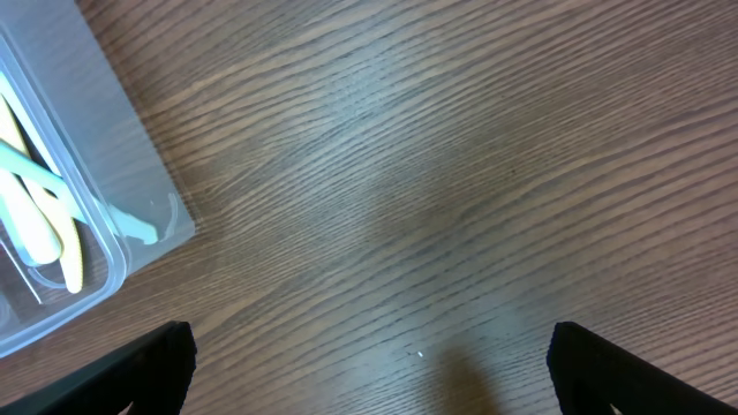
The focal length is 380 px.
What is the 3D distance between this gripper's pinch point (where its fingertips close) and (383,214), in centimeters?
18.4

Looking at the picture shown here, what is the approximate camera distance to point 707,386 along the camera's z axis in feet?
0.888

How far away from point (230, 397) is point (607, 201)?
1.085 feet

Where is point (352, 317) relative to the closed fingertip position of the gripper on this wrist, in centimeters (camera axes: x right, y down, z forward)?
(-1.0, 5.2, 19.6)

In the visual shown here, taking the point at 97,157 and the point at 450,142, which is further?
the point at 450,142

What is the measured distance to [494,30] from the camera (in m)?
0.249

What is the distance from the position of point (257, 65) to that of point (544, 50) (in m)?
0.198

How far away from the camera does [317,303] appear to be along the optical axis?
0.291 m

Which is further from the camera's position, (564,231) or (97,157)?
(564,231)

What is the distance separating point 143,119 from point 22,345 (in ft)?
0.539

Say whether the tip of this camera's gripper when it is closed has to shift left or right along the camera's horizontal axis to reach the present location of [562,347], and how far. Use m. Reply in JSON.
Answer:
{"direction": "right", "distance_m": 0.048}

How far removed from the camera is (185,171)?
28.6cm

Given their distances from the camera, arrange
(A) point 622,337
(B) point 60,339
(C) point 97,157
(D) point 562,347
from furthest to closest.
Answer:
(B) point 60,339 → (A) point 622,337 → (C) point 97,157 → (D) point 562,347

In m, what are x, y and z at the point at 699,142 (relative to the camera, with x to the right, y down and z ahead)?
(0.222, -0.043, 0.247)

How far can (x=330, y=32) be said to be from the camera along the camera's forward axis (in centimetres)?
26.0

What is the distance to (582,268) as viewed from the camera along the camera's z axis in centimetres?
26.7

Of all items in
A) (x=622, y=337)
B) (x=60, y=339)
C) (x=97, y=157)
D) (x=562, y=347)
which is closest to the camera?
(x=562, y=347)

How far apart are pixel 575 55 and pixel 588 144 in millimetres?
60

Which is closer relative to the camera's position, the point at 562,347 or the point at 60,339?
the point at 562,347

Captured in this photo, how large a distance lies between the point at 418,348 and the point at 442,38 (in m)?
0.227

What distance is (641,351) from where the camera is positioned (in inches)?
10.69

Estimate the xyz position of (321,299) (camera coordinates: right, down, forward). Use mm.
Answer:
(-35, 72, 291)

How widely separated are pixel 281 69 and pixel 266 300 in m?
0.175

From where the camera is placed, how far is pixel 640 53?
0.796 feet

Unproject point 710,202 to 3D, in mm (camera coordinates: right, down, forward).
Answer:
(235, -3, 252)

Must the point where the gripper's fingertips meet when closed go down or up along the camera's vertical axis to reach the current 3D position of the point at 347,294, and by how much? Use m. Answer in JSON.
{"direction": "down", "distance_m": 0.033}

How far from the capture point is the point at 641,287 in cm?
26.5
